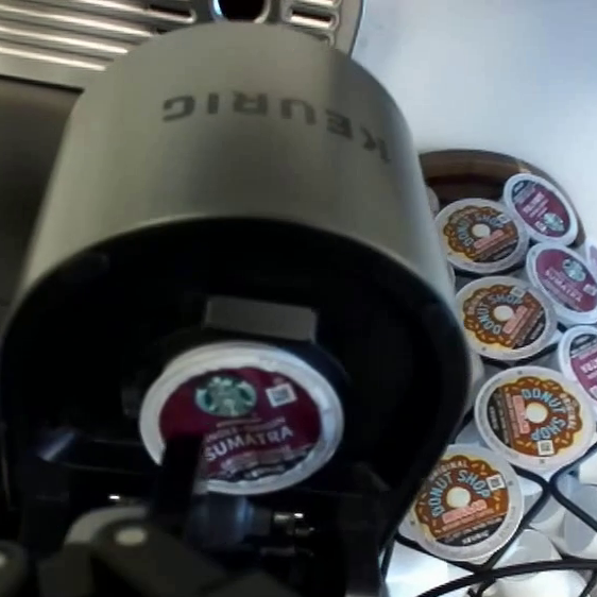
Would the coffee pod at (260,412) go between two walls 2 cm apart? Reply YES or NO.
NO
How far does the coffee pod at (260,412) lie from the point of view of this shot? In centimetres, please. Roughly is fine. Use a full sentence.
From the viewpoint of this photo, the coffee pod at (260,412) is 19 cm away.
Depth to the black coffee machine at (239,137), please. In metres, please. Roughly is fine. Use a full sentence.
Seen from the camera, the black coffee machine at (239,137) lies at a depth of 0.18 m.
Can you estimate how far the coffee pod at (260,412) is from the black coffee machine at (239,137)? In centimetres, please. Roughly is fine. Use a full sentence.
The black coffee machine at (239,137) and the coffee pod at (260,412) are 6 cm apart.
